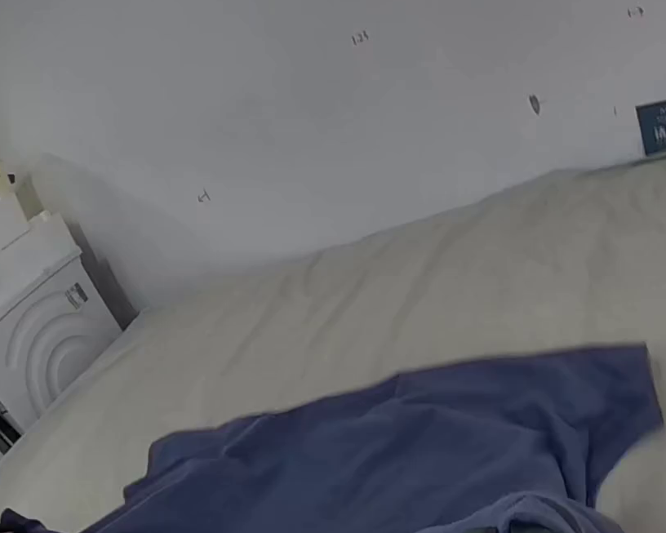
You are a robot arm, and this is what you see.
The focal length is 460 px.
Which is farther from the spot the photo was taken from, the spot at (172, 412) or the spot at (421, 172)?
spot at (421, 172)
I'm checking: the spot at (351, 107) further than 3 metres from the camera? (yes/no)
no
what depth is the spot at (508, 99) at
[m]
0.973
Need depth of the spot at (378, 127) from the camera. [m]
1.134
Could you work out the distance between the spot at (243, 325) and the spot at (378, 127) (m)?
0.563
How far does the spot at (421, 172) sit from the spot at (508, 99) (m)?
0.279
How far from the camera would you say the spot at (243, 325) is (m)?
0.975
